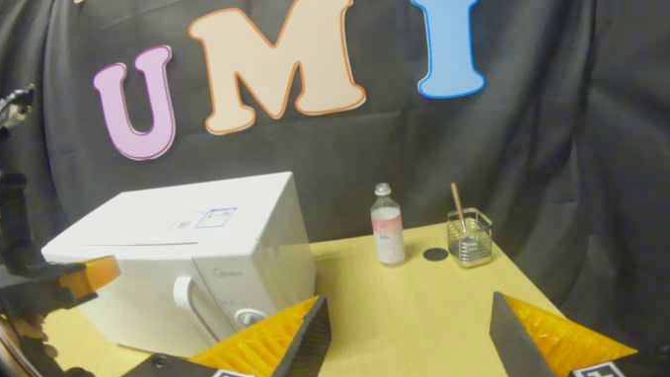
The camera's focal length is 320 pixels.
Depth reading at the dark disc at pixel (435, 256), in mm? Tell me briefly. The depth is 650 millimetres.
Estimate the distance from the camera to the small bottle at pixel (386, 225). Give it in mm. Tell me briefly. About 618 millimetres.
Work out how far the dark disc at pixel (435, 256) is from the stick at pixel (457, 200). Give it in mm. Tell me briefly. That's roughly 148 millimetres.
